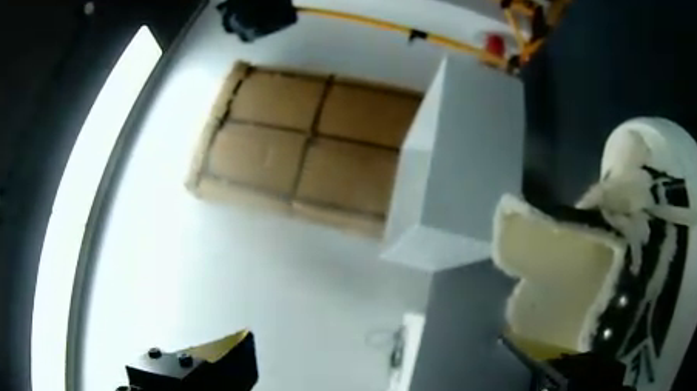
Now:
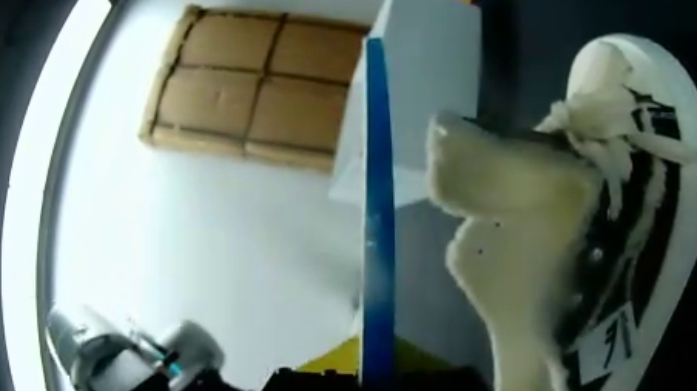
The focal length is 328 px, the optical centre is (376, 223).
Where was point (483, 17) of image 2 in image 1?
[526, 92]
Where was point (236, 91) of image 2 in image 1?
[284, 150]
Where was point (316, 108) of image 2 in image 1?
[363, 171]
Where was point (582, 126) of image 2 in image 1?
[612, 204]
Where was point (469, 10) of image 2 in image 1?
[513, 84]
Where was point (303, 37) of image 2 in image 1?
[349, 100]
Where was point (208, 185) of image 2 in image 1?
[254, 239]
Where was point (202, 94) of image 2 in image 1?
[251, 150]
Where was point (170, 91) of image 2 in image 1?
[218, 145]
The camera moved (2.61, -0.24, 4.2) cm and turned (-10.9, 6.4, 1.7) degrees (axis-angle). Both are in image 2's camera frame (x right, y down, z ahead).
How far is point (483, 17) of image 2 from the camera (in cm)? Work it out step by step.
Match in image 1: (526, 92)
Lens distortion: too large to triangulate
Depth by eye: about 40.1 cm
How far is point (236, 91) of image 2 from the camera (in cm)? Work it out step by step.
Match in image 1: (284, 150)
Lens distortion: too large to triangulate
Depth by eye: about 136.9 cm
